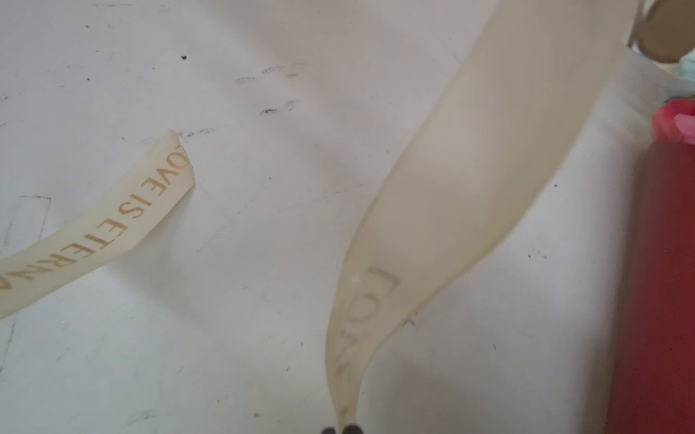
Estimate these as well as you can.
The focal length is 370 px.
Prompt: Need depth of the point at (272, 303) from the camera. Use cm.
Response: 15.1 centimetres

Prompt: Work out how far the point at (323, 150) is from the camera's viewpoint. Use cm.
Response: 19.3 centimetres

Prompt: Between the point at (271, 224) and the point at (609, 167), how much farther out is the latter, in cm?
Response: 6.8 centimetres

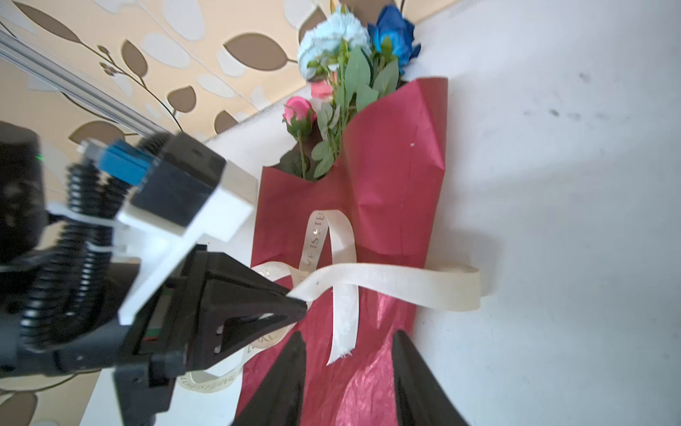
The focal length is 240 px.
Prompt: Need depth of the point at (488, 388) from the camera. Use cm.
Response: 16.6 centimetres

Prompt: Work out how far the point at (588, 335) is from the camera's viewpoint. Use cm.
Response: 15.1 centimetres

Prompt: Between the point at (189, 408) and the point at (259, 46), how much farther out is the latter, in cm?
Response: 13.7 centimetres

